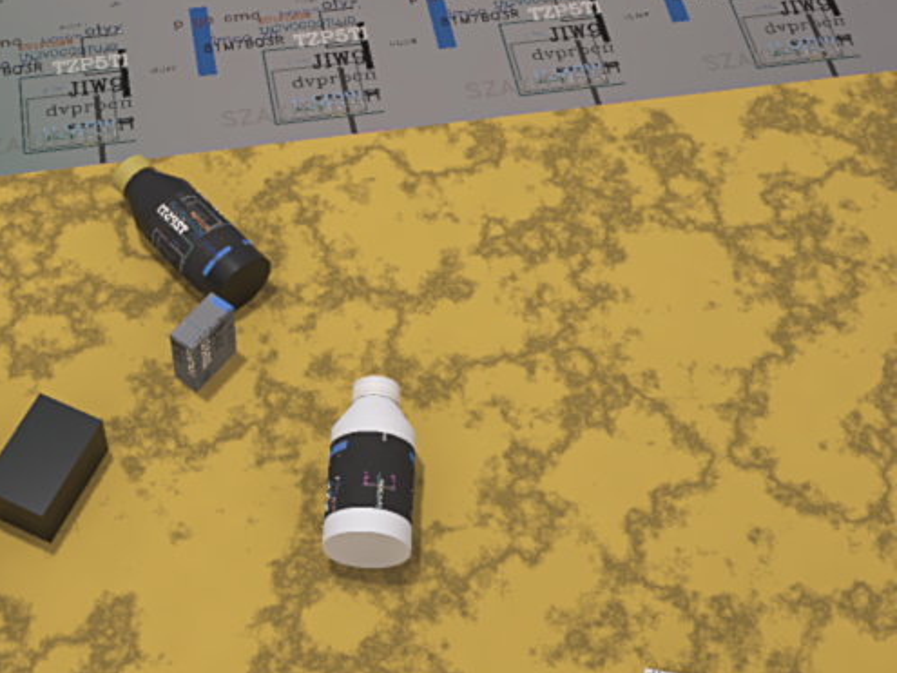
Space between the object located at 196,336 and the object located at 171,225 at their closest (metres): 0.01
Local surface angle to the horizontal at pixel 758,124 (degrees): 0
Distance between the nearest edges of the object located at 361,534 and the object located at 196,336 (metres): 0.09
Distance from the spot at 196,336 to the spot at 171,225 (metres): 0.10
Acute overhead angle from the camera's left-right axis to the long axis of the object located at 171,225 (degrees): 46
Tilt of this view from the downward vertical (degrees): 32
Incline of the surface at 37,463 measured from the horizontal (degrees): 0
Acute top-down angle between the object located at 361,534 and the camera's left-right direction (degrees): 88
